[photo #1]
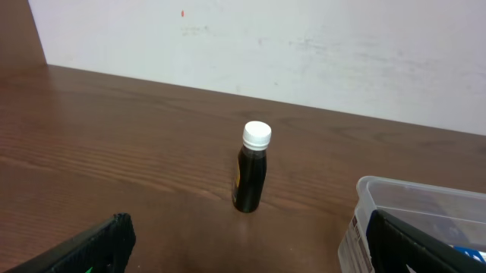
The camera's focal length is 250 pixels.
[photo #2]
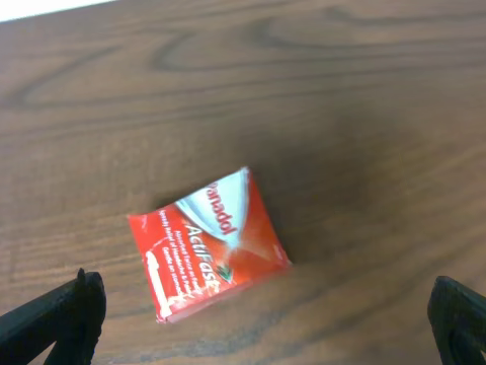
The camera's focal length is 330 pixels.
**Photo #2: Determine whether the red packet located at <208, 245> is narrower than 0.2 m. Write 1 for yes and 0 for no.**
1

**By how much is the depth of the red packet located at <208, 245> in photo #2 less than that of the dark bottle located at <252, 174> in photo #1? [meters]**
0.08

